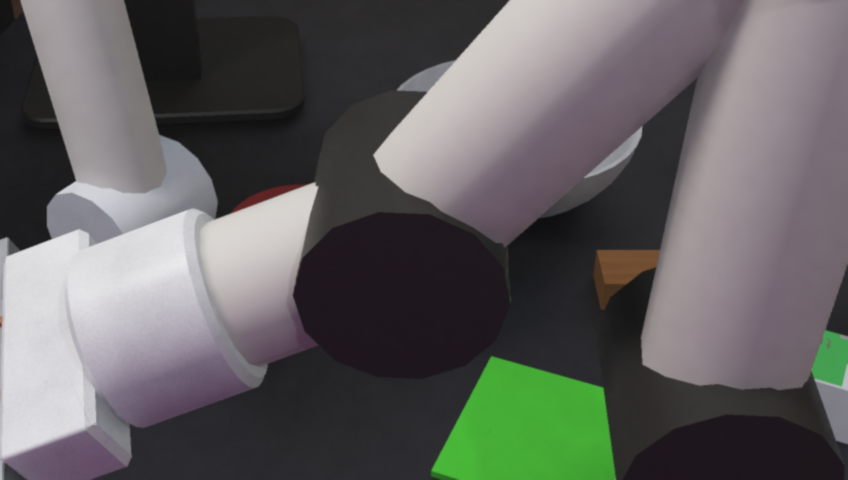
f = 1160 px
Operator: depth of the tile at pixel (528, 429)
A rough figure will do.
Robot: Approximately 64 cm.
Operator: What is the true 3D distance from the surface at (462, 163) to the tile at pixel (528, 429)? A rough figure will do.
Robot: Approximately 30 cm.
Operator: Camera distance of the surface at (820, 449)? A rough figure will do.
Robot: Approximately 37 cm.
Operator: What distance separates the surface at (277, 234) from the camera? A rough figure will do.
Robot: Approximately 41 cm.
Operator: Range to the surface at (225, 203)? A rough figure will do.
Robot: Approximately 82 cm.
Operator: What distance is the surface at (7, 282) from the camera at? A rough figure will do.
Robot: Approximately 45 cm.
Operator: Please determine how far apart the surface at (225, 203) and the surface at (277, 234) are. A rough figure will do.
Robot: Approximately 42 cm.
